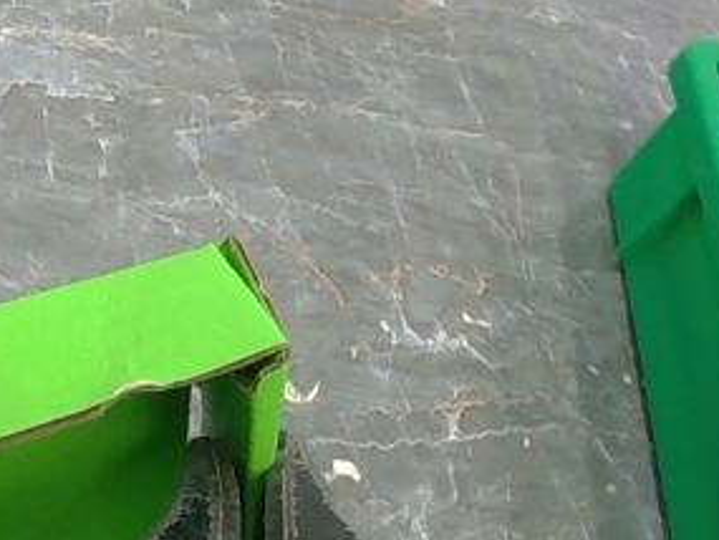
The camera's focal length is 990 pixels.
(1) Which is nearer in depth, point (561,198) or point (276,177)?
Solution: Point (276,177).
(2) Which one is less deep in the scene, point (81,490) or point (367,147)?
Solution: Point (81,490).
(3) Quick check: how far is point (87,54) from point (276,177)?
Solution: 2.7 inches.
